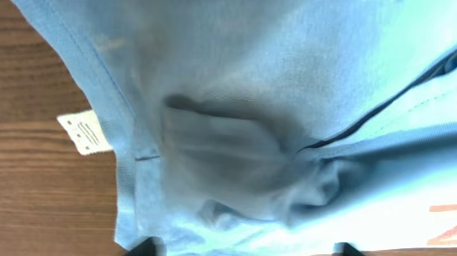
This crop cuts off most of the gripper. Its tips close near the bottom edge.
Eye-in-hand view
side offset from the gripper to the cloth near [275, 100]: 0.013 metres to the right.
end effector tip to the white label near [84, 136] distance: 0.118 metres.
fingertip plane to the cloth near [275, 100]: 0.060 metres.
